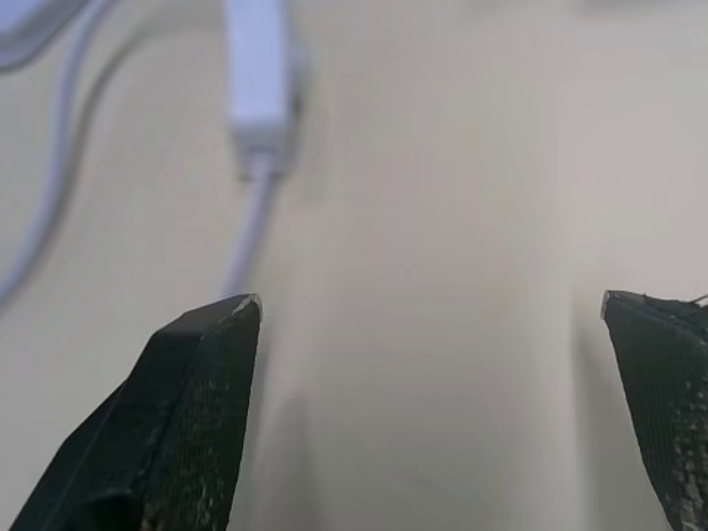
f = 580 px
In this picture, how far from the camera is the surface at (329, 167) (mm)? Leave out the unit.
146
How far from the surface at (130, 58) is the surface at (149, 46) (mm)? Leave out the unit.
7
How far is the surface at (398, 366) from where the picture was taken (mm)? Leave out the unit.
118
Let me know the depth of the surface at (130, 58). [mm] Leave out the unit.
178
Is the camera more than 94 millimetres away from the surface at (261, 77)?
yep
